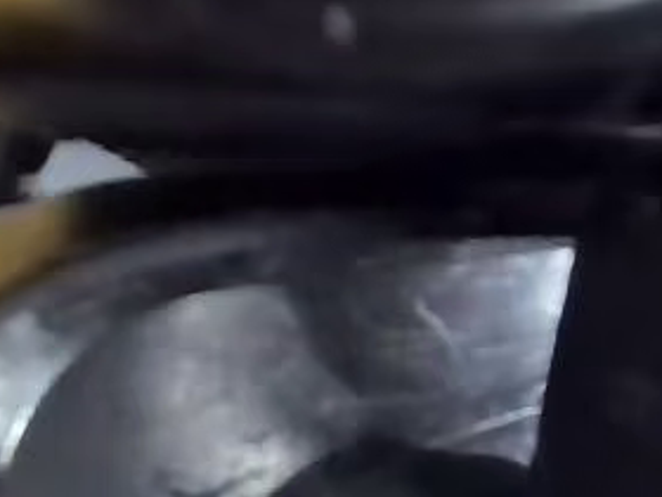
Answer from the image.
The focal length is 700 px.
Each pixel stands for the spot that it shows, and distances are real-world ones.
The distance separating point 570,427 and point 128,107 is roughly 2 inches.
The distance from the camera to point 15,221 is 3 inches.
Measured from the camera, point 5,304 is 3 inches away.
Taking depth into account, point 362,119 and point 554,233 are 1 inch apart.
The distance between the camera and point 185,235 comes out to 3 inches.
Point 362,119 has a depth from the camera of 2 inches.
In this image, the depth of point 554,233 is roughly 3 inches.
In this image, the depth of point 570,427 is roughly 2 inches.
